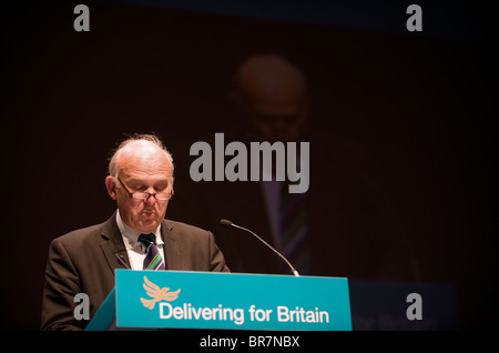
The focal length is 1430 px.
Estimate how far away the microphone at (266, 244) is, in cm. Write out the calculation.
Opposite edges: (221, 219), (300, 275)
Actual size across the line of sight ≈ 45.8 cm
Size in pixels = √((300 − 221)² + (275 − 219)²) = 97 px
Depth = focal length × actual size ÷ size in pixels = 1430 × 45.8 ÷ 97 = 675.2 cm
